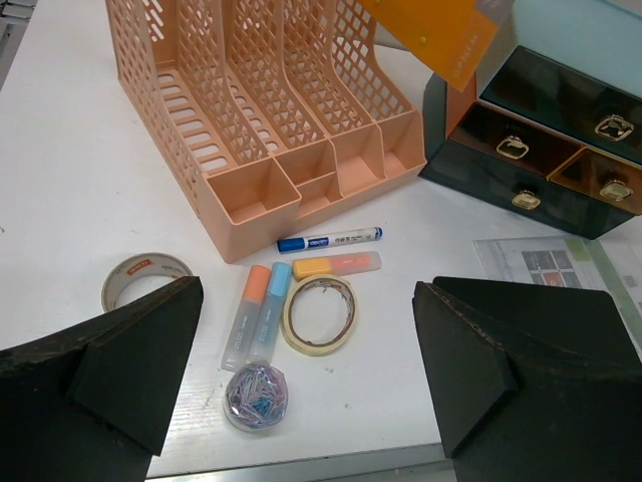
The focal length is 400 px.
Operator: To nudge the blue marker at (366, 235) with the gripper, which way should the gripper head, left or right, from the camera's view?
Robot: right
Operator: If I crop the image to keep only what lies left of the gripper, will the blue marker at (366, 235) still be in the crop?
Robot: no
